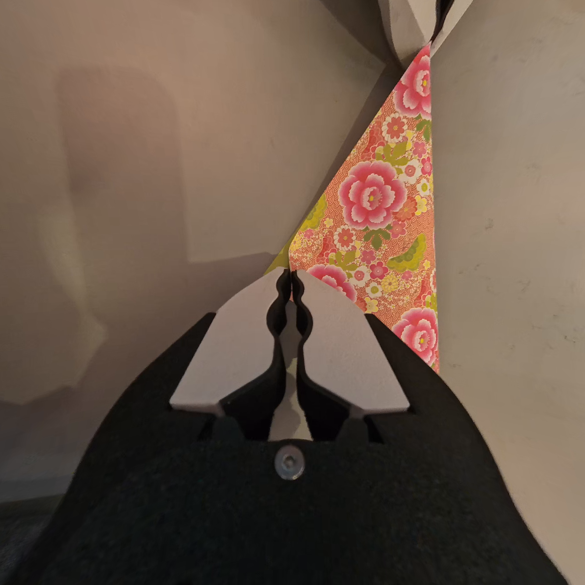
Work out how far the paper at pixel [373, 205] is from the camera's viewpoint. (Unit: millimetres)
About 130 mm
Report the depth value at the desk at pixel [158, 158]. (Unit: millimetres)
About 123 mm
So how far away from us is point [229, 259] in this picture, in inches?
About 5.4 in
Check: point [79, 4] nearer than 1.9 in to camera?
Nope
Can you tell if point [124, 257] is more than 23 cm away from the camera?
Nope
